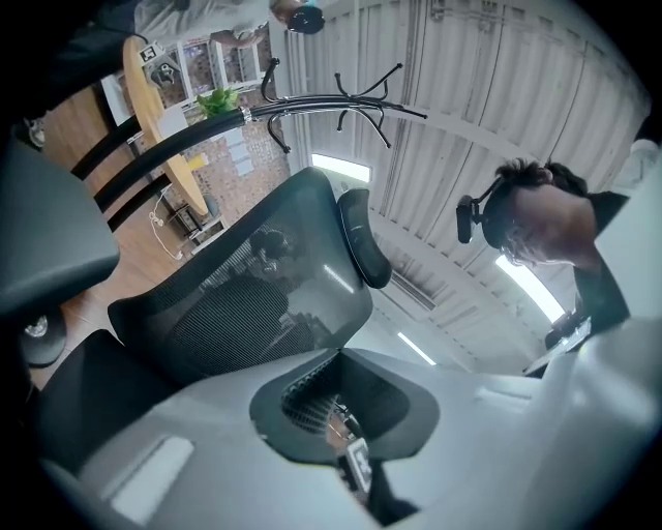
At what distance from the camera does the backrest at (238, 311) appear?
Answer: about 0.241 m
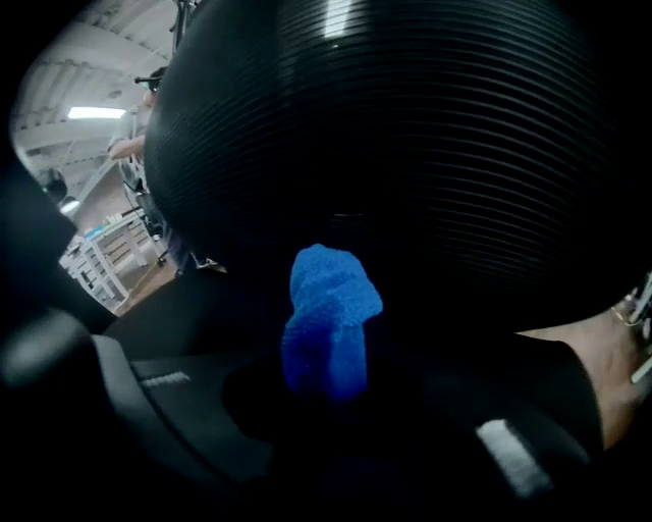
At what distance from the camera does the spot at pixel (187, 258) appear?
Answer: about 0.941 m
